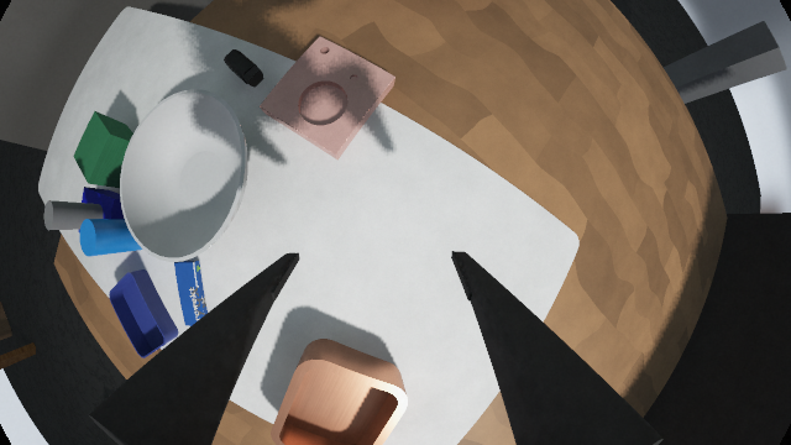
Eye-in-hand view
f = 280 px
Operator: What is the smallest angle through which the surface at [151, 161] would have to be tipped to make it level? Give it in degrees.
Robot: 56
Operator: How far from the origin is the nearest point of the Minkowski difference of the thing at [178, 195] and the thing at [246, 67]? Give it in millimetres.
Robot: 35
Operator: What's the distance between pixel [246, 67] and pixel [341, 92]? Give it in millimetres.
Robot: 88
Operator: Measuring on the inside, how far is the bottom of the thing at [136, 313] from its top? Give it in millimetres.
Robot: 21
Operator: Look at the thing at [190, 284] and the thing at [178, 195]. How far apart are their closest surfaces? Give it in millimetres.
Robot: 21
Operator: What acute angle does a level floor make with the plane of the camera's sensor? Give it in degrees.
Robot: 6
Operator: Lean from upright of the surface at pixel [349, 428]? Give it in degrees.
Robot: 90
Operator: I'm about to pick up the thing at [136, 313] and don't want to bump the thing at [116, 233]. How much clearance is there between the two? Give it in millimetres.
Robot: 22
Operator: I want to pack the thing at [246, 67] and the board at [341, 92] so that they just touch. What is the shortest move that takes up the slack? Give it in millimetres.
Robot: 24
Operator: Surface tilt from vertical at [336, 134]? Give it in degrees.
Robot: 90
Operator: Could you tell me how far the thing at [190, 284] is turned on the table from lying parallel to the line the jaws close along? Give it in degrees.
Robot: 86
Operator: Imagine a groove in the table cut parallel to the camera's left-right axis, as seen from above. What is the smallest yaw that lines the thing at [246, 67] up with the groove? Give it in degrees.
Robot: 42
